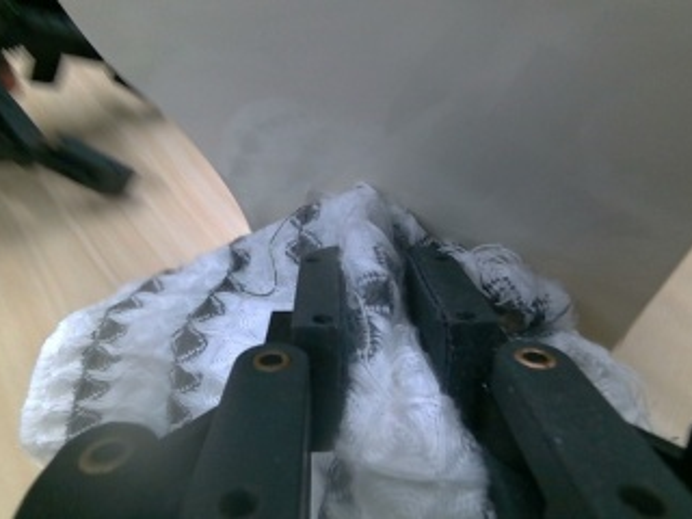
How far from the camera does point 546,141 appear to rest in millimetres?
101

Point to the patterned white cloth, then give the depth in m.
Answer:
(200, 334), 0.103 m

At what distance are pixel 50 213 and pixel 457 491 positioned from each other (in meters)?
0.27

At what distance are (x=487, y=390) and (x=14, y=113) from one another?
0.25 m

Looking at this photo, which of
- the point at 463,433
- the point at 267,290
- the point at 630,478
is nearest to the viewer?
the point at 630,478

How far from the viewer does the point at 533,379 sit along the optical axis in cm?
6.5

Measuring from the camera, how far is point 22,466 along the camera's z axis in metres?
0.17

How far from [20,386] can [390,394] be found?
189mm

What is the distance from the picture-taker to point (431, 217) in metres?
0.12

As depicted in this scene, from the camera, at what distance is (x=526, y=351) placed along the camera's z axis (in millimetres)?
71

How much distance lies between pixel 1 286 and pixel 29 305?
25 millimetres

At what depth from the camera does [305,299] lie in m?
0.08

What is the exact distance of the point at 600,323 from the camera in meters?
0.10

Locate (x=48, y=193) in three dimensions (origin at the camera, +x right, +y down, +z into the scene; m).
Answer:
(-0.171, -0.038, 0.263)

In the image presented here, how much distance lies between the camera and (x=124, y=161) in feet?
0.89

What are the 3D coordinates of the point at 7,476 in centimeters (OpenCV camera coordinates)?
(-12.8, 8.2, 17.3)

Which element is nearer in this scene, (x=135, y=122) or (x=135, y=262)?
(x=135, y=262)

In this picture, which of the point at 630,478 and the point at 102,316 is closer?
the point at 630,478
